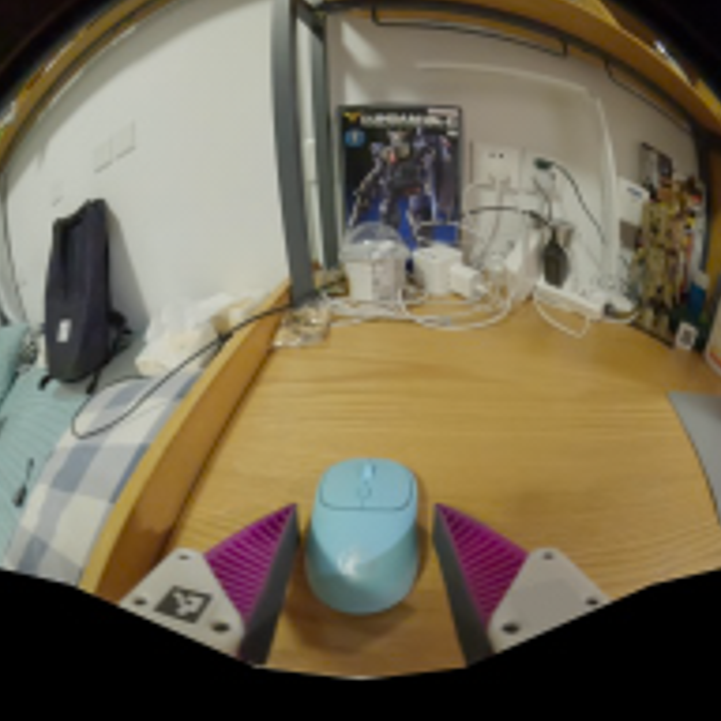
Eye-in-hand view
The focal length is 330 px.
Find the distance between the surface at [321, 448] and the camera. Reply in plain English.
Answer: Around 10.0 inches.
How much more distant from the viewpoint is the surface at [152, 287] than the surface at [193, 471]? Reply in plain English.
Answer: 19.5 inches, approximately.
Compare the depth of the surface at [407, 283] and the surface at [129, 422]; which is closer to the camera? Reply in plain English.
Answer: the surface at [129, 422]
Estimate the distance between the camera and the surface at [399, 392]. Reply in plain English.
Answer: Somewhere near 12.0 inches.
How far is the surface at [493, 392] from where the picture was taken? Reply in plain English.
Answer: Roughly 11.7 inches.
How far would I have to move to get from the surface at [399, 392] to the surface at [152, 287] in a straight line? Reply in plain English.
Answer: Close to 29.8 inches.
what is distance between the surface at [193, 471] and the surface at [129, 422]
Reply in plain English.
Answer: 6.7 inches or so.
